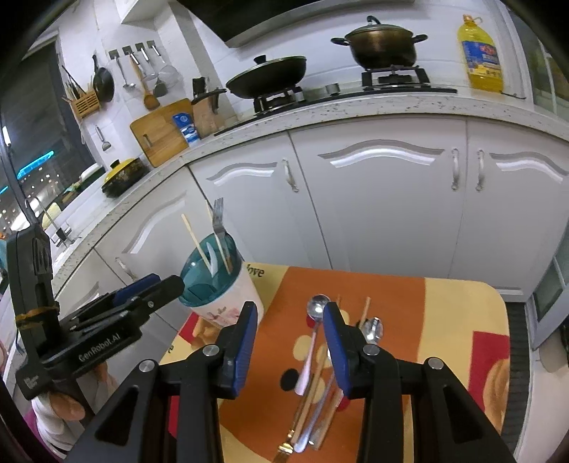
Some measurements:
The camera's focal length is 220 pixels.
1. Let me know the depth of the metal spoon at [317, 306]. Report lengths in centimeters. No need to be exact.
Around 33 centimetres
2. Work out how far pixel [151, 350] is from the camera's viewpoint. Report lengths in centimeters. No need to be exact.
Around 64 centimetres
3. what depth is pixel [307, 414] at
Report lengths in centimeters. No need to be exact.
Around 23 centimetres
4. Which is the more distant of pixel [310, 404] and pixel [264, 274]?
Pixel [264, 274]
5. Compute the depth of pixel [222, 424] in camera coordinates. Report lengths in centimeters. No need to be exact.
Around 24 centimetres
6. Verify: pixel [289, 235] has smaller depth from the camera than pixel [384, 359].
No
